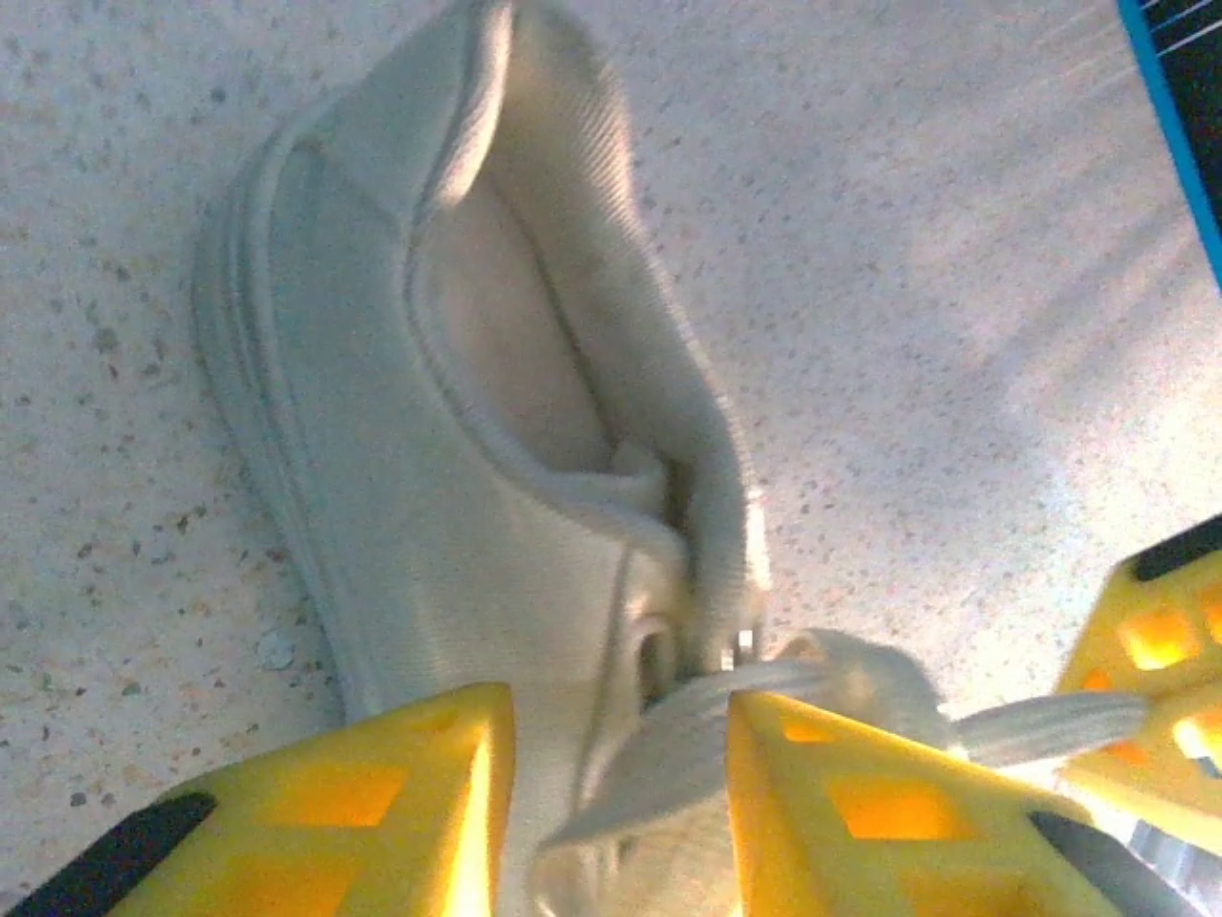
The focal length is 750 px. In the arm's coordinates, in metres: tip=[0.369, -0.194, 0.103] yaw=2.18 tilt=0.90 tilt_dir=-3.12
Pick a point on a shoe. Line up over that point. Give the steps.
Shoe: at (482, 421)
Going straight down, the gripper lands at: (526, 712)
Offset right in the image ~ -0.014 m
Offset up in the image ~ 0.041 m
Image right, in the arm's axes = (cos(yaw), sin(yaw)) = (cos(2.18), sin(2.18)) = (-0.572, 0.820)
Image up, in the arm's axes = (-sin(yaw), cos(yaw)) = (-0.820, -0.572)
Move = offset right * image right + offset up * image up = -0.014 * (-0.572, 0.820) + 0.041 * (-0.820, -0.572) = (-0.026, -0.035) m
Goal = tip + move = (0.369, -0.194) + (-0.026, -0.035) = (0.343, -0.229) m
Length of the move = sqrt((-0.026)**2 + (-0.035)**2) = 0.044 m
Lined up already (within 0.02 m)? 0.044 >= 0.02, so no
